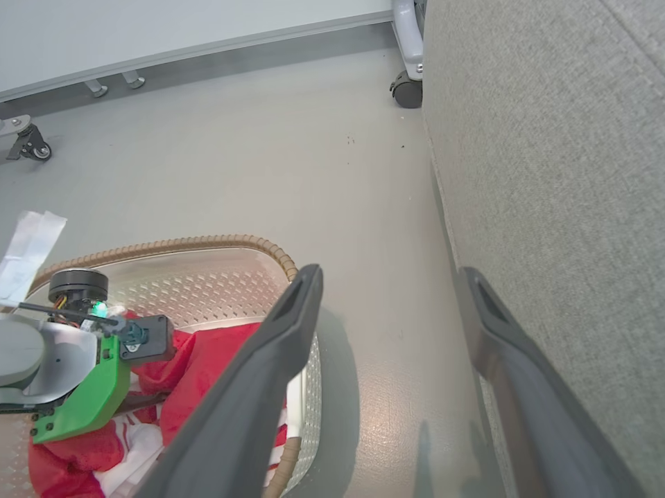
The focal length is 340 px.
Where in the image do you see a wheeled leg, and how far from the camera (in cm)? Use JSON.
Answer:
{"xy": [29, 144], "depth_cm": 67.4}

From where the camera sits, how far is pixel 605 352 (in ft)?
0.346

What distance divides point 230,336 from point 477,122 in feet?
1.016

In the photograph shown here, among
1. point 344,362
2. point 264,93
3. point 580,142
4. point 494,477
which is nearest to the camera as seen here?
point 580,142

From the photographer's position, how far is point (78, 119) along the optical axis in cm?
76.2

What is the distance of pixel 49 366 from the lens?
0.774ft

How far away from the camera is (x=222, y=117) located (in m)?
0.665

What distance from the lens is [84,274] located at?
0.768ft

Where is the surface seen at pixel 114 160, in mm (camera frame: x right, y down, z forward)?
(-398, -163, 665)

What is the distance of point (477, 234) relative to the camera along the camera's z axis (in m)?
0.213

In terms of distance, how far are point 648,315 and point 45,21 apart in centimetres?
90.1

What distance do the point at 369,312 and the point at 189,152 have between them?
0.443 meters

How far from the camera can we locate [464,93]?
0.706ft

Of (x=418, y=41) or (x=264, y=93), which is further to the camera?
(x=264, y=93)

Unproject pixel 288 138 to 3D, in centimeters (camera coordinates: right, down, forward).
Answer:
(-7.5, -19.1, 59.9)

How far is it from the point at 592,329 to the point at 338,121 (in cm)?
55.4

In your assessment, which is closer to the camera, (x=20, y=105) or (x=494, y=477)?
(x=494, y=477)

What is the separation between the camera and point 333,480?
1.105ft
